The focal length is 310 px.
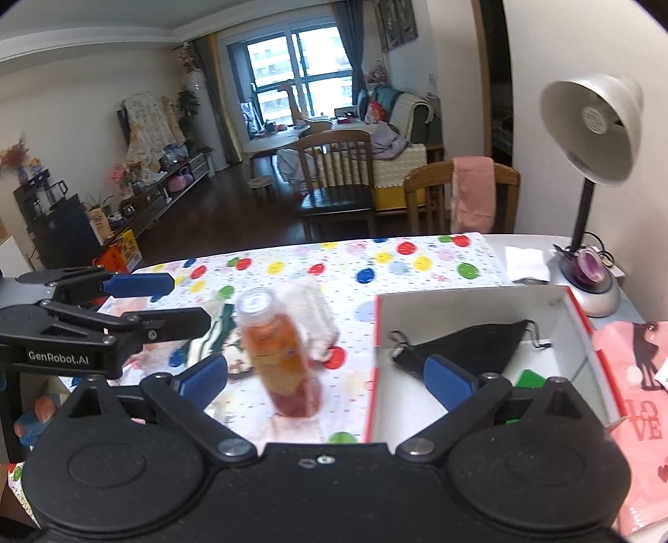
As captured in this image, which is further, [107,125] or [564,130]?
[107,125]

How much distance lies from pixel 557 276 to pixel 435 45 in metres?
1.686

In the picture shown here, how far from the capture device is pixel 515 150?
87.0 cm

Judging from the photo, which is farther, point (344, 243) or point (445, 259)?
point (344, 243)

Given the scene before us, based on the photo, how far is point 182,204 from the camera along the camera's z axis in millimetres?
3470

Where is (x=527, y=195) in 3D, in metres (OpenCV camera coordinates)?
(0.667, -0.295, 0.865)

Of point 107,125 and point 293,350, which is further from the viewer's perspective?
point 107,125

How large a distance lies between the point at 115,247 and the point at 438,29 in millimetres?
2828

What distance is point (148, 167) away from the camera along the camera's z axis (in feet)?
9.639

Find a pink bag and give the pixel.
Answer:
[638, 376]

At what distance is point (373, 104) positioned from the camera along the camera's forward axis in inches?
118.01

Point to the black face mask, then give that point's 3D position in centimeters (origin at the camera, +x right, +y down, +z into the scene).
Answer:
(467, 338), at (15.7, 6.3, 32.5)

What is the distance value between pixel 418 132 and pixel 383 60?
2.584 m

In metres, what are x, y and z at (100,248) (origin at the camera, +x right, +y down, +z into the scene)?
(-1.870, -0.287, 2.040)

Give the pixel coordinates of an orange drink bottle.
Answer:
(284,359)

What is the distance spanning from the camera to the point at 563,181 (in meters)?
0.634

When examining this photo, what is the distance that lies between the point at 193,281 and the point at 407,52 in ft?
8.358

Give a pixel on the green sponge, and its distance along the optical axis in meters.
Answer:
(528,378), 0.316 meters

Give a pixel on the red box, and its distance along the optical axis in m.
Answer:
(459, 309), 0.371 m

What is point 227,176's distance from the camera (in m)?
3.994

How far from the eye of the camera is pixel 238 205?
3008 mm

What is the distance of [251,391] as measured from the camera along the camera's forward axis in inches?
16.54

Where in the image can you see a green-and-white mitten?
(213, 334)
